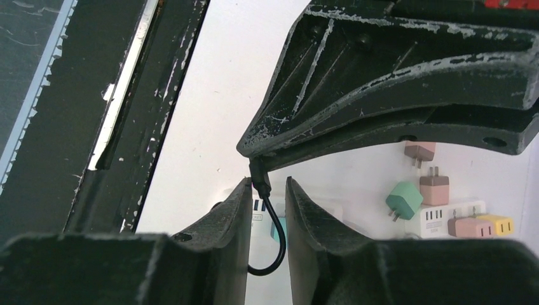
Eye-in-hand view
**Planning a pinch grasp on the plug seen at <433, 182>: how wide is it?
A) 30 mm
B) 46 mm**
B)

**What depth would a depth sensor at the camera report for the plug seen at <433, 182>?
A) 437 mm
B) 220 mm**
A)

